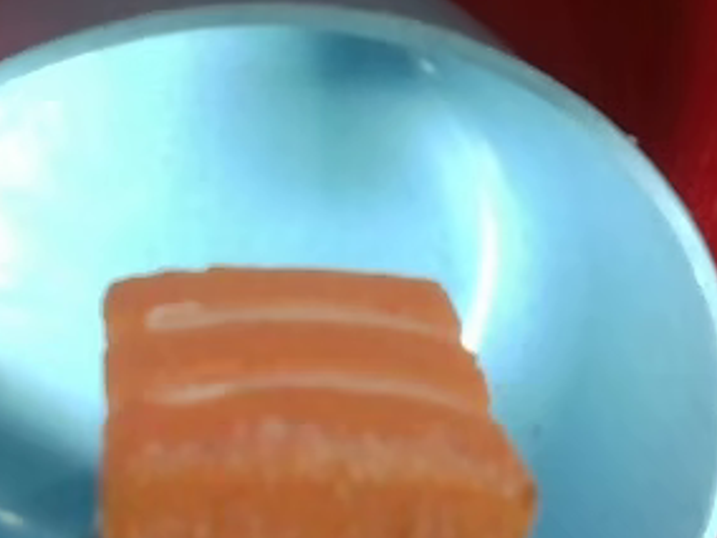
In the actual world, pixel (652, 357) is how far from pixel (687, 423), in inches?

That's roughly 0.4 inches.

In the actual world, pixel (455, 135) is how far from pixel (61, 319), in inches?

That's roughly 2.4 inches.

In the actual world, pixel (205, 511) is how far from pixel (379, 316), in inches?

That's roughly 0.9 inches.

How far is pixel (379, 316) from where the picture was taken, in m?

Maybe 0.110 metres.

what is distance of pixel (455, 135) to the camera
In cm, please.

21.2 centimetres.

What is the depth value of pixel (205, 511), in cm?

Maybe 9.2 centimetres.

